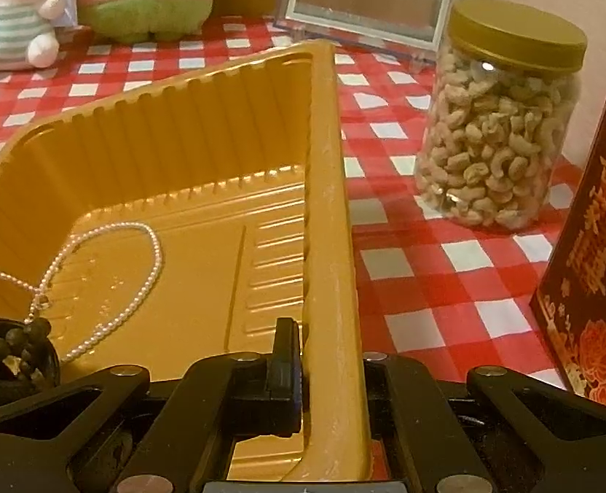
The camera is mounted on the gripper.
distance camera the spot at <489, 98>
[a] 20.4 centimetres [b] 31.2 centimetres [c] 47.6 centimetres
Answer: [b] 31.2 centimetres
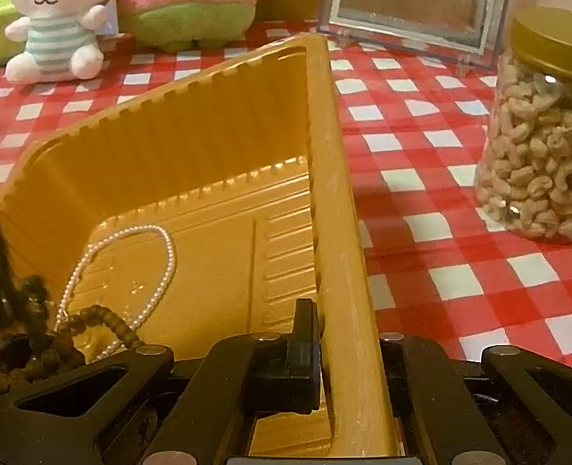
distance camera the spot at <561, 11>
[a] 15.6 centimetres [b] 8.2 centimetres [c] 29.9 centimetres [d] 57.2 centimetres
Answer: [c] 29.9 centimetres
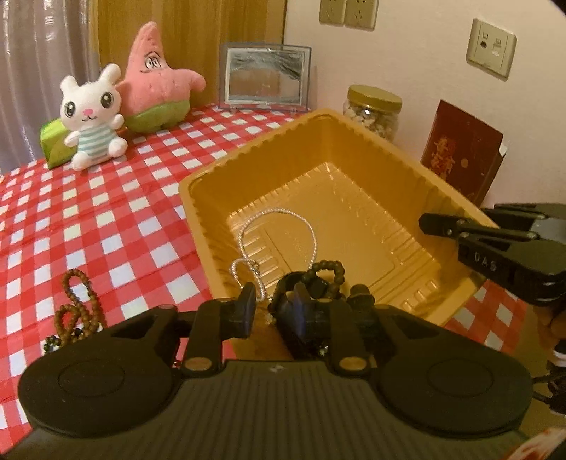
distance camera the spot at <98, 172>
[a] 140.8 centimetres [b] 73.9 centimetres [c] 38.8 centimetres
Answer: [c] 38.8 centimetres
